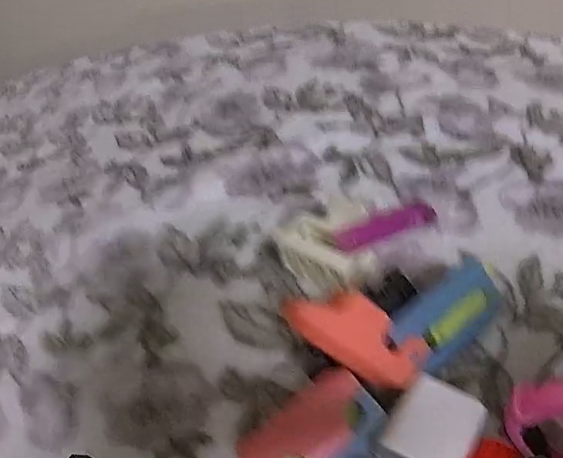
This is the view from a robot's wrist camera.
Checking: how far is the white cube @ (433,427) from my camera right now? Close to 7.6in.
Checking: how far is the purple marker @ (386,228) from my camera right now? Close to 11.1in.
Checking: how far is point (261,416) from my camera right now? Close to 9.5in.
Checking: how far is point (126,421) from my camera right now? Close to 10.0in.
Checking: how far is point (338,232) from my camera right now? Close to 10.7in.
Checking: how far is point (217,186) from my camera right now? Close to 14.4in.
